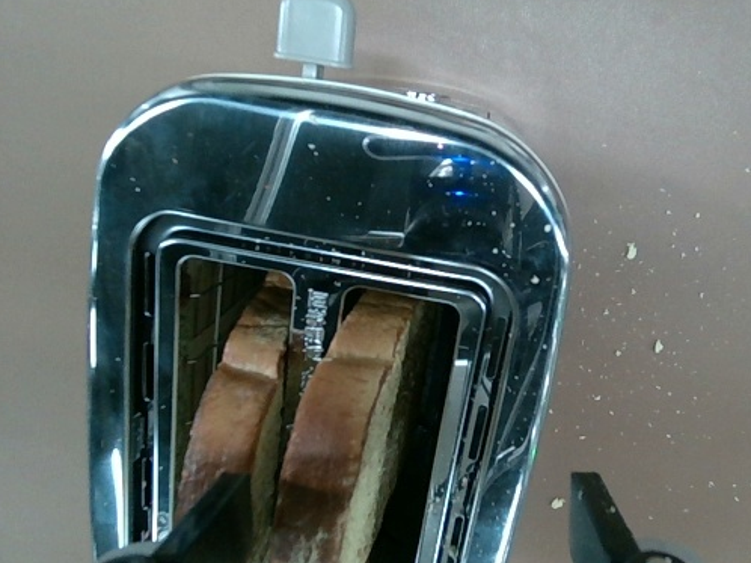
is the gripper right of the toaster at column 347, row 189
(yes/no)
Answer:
Yes.
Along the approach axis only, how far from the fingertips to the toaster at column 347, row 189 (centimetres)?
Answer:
It's 0.9 cm.
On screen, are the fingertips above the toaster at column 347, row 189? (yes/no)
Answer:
No.
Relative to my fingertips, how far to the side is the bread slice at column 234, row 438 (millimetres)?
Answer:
Looks like 46 mm left.
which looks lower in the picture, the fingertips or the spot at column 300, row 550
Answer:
The spot at column 300, row 550 is lower in the picture.
